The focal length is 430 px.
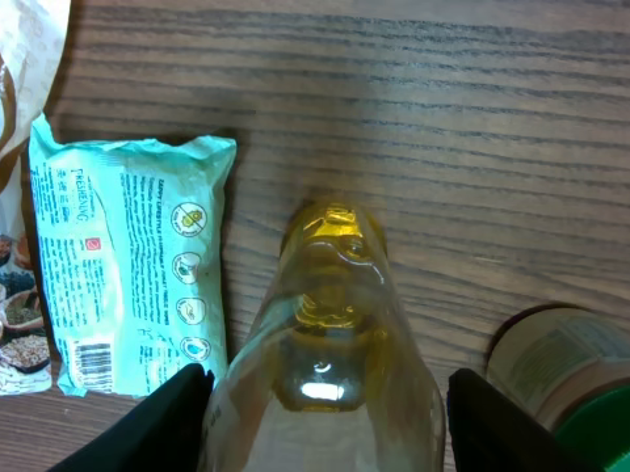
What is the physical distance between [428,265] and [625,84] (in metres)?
0.110

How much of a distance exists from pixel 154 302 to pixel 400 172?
0.375ft

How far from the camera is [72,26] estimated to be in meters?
0.173

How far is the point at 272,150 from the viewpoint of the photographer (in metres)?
0.181

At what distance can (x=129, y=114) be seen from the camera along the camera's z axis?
181 millimetres

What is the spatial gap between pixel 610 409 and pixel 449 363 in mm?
80

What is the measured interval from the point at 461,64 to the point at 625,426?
139 millimetres

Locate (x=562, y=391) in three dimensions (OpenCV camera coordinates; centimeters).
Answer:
(8.7, 5.5, 14.4)

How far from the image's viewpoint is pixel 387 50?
16.8cm

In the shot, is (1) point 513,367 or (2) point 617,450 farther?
(1) point 513,367

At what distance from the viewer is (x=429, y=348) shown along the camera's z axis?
0.657 ft

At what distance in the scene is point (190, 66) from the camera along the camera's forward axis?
0.174 meters

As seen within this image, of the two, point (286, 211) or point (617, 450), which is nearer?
point (617, 450)

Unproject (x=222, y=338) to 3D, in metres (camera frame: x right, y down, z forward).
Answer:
(-0.039, 0.044, 0.186)

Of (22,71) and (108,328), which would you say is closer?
(22,71)

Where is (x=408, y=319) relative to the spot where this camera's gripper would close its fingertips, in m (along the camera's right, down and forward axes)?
(0.038, 0.005, 0.102)

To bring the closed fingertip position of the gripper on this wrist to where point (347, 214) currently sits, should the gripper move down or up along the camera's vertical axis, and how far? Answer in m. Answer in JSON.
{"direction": "up", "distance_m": 0.044}

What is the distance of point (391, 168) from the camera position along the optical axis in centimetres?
18.0

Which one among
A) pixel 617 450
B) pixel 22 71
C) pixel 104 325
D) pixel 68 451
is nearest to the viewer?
pixel 617 450

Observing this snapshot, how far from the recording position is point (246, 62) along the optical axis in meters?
0.173

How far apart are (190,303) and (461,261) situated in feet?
0.384

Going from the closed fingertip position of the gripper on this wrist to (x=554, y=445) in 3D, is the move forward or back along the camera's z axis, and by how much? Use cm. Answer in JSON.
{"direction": "back", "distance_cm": 3.4}

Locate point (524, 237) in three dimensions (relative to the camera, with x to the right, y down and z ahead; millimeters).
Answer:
(94, 1, 184)

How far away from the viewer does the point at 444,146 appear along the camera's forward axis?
17.6 centimetres

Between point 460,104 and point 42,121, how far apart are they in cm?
16.3

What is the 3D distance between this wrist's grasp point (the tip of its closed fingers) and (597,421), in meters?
0.091

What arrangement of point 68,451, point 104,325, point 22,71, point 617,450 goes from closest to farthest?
point 617,450 < point 22,71 < point 104,325 < point 68,451
